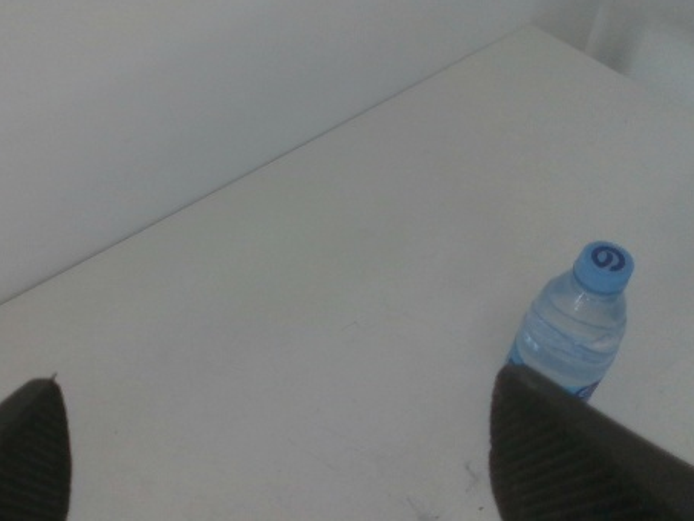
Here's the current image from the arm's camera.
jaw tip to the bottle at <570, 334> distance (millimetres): 392
